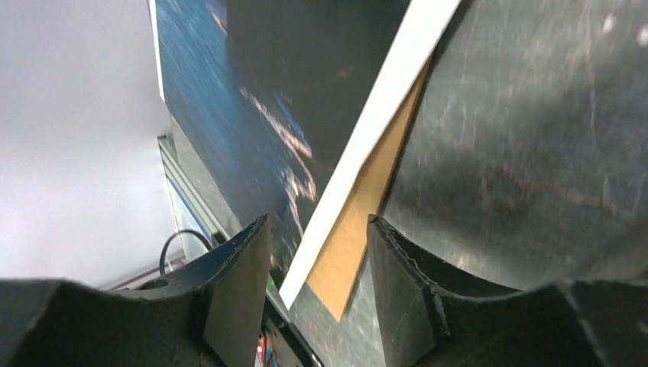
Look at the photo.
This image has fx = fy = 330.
What's the camera's distance to the board at (x=359, y=230) (mm)? Tell me briefly.
=> Estimated at 172 mm.
Estimate depth: point (x=411, y=212). Use mm. Tell me briefly.
=> Roughly 143 mm.
please estimate depth for point (x=293, y=129)
Use mm. Answer in a sentence.
=> It's 191 mm away.
Which is nearer to us in this shot, point (x=127, y=167) or point (x=575, y=30)? Tell me briefly.
=> Going with point (x=575, y=30).
How much distance lies between point (x=293, y=129) and the board at (x=359, y=230), point to point (mm)? Tell me briefly.
=> roughly 69 mm
